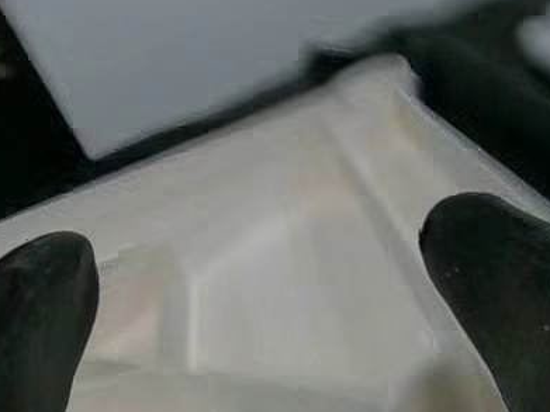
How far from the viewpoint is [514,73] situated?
14.91 inches

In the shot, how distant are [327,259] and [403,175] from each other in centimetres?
6.1

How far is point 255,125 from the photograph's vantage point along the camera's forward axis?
36.2cm

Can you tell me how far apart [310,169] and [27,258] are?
0.252 meters

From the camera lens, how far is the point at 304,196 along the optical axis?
0.313m

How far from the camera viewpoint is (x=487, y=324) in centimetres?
9.0

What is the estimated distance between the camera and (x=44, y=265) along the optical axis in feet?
0.263

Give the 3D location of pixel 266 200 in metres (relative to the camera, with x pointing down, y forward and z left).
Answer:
(-0.003, 0.318, 0.005)

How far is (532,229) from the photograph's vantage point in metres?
0.085

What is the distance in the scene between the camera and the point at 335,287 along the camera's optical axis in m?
0.267

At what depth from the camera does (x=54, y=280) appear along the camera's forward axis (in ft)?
0.261

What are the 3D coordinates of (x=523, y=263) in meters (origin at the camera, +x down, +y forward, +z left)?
(0.008, 0.080, -0.033)

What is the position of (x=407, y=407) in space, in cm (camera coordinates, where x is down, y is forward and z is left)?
(7.0, 21.1, -4.6)

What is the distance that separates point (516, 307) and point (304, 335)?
0.587ft

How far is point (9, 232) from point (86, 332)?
1.046ft

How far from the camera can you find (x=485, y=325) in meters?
0.091
